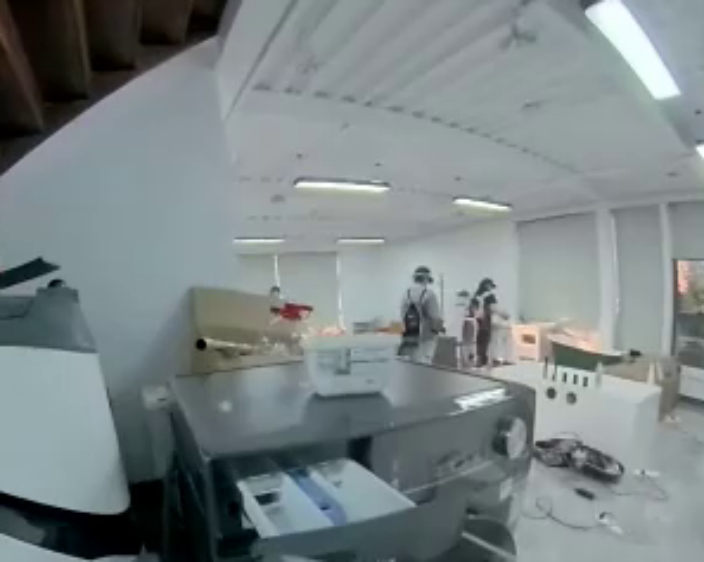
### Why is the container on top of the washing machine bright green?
It isn't green; it's clear or whitish.

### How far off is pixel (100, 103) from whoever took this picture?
about 145 cm

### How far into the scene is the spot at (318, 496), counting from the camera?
about 38 cm

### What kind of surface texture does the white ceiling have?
Ridged, with parallel lines.

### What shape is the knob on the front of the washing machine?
Round.

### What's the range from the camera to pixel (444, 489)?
about 48 cm

